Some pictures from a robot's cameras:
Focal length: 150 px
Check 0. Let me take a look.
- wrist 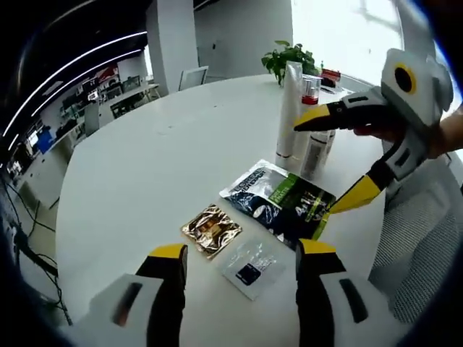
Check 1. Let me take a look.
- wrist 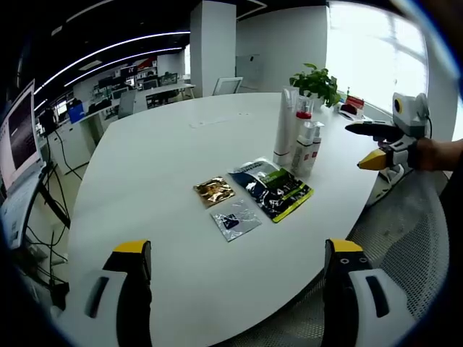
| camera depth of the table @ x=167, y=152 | 41.5 cm |
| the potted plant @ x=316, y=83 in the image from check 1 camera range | 78.1 cm |
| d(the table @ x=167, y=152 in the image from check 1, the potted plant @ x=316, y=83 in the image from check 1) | 98.0 cm |
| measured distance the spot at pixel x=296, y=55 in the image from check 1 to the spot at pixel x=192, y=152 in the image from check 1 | 287.8 cm |
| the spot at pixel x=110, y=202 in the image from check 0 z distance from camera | 23.6 cm |
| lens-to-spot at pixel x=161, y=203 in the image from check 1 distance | 26.6 cm |
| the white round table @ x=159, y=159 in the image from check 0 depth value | 32.7 cm |
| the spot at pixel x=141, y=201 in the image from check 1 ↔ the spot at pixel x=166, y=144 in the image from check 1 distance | 23.6 cm |
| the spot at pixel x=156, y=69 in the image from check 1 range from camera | 421.2 cm |
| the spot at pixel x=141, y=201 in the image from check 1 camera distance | 26.7 cm |
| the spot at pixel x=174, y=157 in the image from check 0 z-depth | 32.7 cm |
